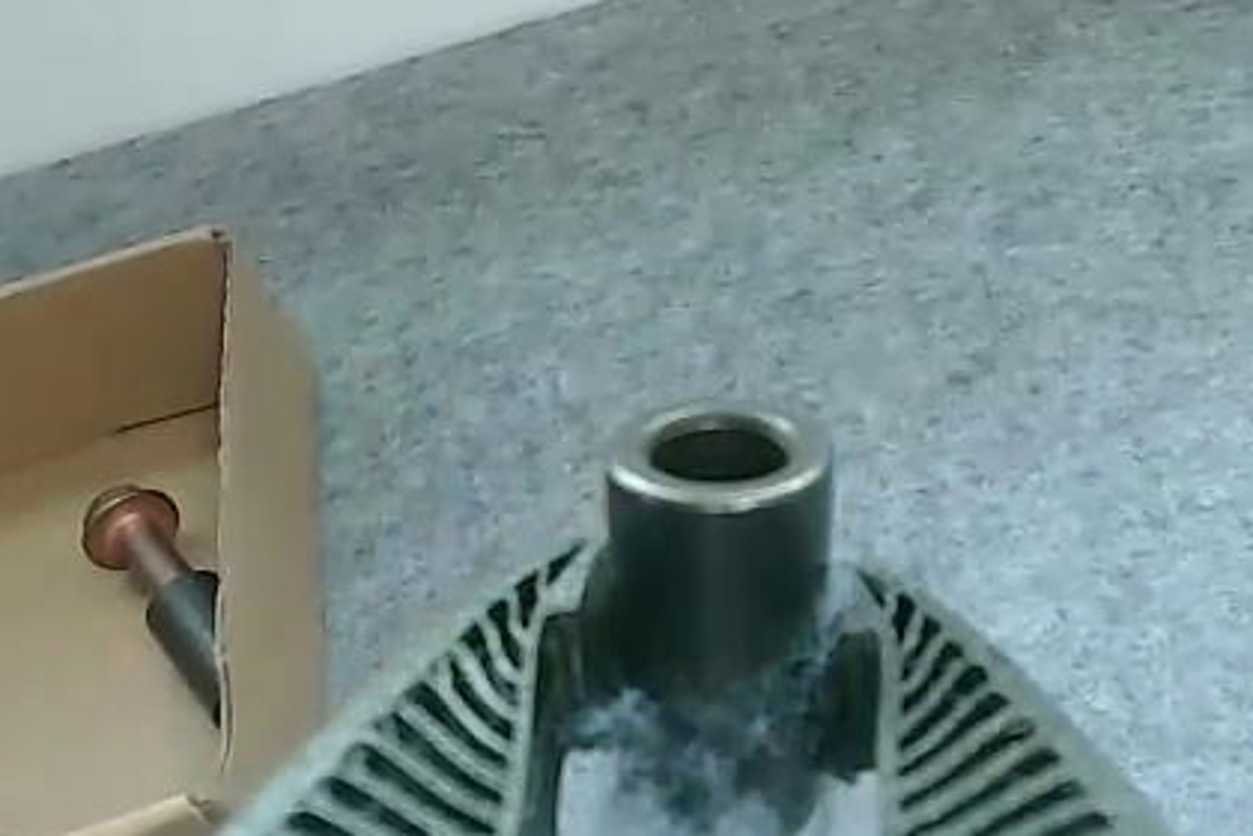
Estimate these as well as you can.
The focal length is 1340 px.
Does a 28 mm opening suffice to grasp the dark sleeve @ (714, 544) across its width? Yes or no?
Yes.
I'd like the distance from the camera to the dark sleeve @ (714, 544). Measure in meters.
That's 0.102 m.
